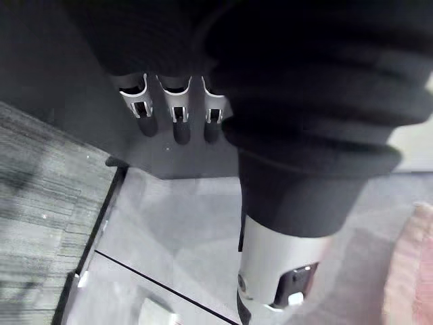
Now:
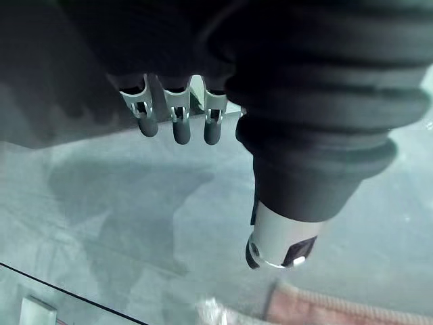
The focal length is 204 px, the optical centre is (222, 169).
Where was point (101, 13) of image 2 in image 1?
on the gripper
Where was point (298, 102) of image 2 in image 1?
on the gripper
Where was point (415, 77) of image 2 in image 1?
on the gripper
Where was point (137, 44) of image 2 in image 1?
on the gripper
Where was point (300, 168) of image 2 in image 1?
on the gripper
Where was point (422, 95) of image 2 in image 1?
on the gripper
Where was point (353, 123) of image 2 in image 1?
on the gripper
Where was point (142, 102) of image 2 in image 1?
on the gripper
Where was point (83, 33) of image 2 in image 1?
on the gripper
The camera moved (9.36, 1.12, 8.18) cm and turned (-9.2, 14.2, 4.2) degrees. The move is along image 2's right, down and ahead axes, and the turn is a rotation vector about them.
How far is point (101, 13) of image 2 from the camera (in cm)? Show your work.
In image 1: it moves with the camera, so can't triangulate
Estimated depth ≈ 5.9 cm
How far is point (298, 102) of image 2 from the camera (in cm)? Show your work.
In image 1: it moves with the camera, so can't triangulate
Estimated depth ≈ 4.8 cm
